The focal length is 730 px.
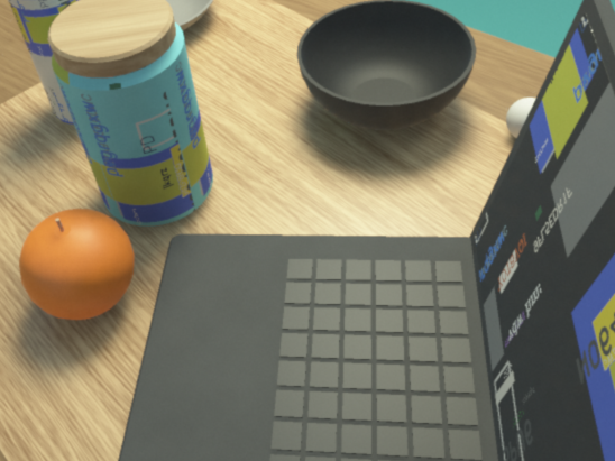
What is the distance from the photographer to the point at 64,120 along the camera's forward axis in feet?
1.963

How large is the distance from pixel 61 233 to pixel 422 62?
0.333m

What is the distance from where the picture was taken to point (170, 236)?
1.707 ft

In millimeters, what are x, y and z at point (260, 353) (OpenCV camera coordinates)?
(-28, 74, 441)

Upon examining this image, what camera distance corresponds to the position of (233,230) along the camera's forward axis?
520 mm

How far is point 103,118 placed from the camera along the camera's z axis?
1.448 feet

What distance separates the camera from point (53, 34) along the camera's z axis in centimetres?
43.1

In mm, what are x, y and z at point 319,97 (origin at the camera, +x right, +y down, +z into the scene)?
(9, -100, 543)

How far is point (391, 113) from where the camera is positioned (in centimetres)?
52.4

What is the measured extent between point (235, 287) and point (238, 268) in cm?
1.5

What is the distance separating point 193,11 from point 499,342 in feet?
1.485

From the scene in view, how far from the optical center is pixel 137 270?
19.75 inches

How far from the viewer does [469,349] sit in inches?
17.12

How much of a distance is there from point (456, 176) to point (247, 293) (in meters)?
0.183
